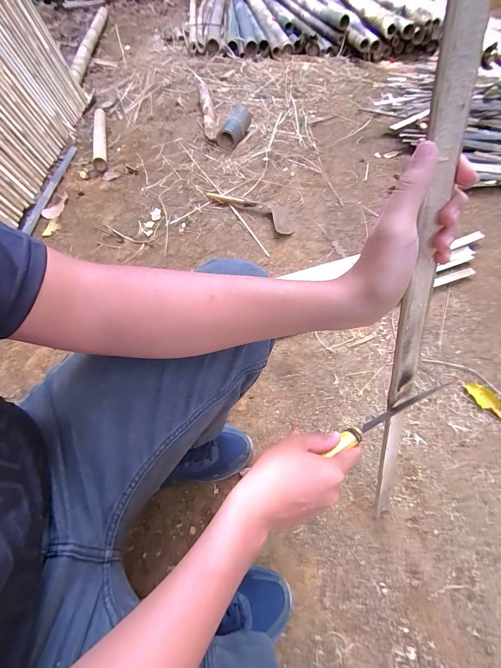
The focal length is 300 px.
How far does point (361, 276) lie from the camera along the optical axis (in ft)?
0.762

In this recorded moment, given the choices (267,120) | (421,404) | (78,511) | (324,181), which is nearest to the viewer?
(78,511)

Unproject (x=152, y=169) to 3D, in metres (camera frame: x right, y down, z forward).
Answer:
(-0.456, -0.766, 1.381)

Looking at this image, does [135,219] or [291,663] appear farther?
[135,219]

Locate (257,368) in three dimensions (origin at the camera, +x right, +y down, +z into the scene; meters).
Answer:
(0.008, 0.042, 0.359)

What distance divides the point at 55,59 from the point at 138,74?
0.514 meters

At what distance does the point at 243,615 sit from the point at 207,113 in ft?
6.463

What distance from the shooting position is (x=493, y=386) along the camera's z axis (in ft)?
2.479

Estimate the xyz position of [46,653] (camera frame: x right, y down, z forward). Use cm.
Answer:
(-18.1, 28.4, 26.3)

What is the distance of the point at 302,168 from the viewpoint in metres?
1.370

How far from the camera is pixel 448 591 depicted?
541 mm

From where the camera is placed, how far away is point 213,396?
0.349 meters

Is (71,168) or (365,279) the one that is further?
(71,168)

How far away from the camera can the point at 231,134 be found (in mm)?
1410

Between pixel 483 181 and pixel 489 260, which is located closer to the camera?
pixel 489 260

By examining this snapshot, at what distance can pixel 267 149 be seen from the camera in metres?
1.422

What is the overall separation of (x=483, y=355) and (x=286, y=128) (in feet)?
4.657

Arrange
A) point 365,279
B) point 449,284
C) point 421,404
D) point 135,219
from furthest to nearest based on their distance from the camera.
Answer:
point 135,219 → point 449,284 → point 421,404 → point 365,279

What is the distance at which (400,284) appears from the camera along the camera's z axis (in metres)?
0.217

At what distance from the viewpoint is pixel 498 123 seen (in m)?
1.329

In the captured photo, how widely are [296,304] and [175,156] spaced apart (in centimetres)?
150.7

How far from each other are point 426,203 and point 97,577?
0.488 meters

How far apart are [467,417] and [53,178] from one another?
1.808 meters
